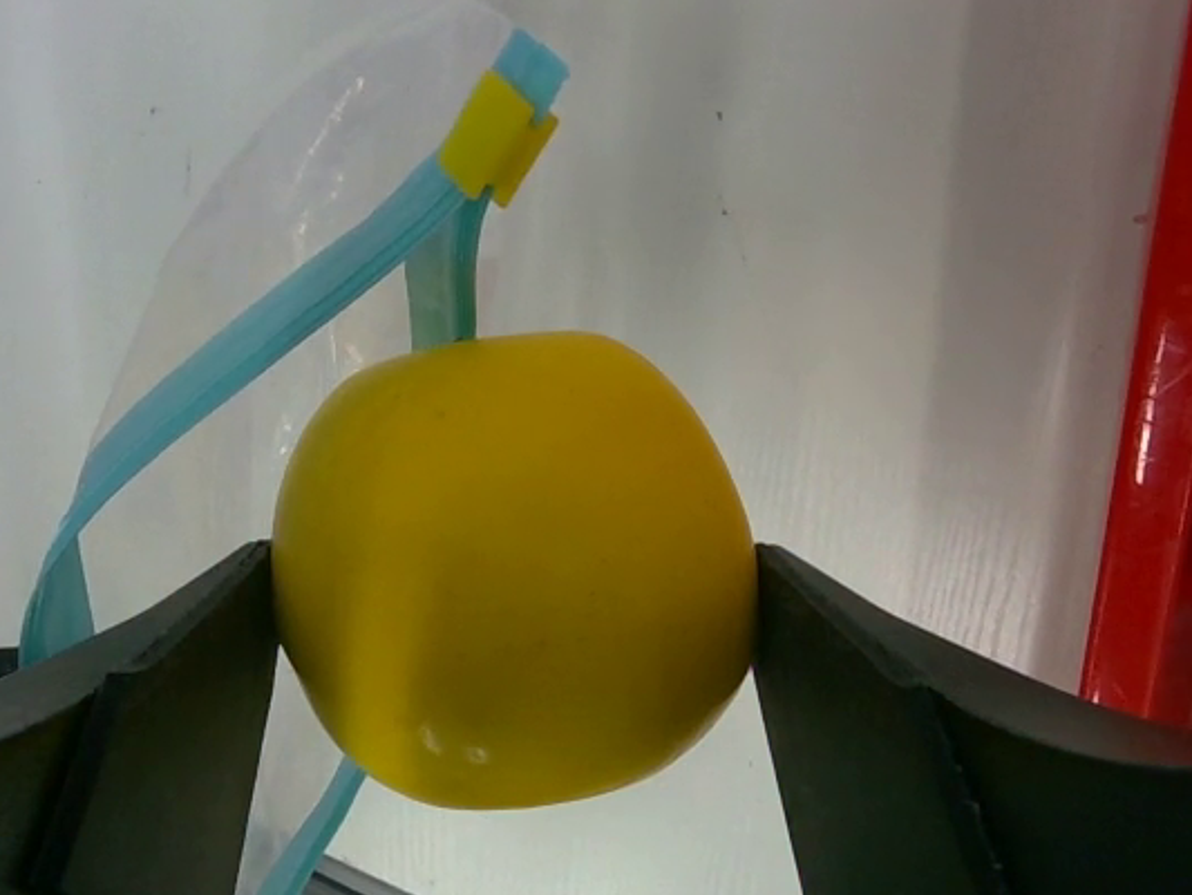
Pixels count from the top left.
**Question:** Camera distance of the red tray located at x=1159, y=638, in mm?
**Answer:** Approximately 174 mm.

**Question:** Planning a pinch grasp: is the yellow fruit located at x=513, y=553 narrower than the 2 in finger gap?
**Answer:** Nope.

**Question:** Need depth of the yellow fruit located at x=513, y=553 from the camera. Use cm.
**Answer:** 11.5 cm or so.

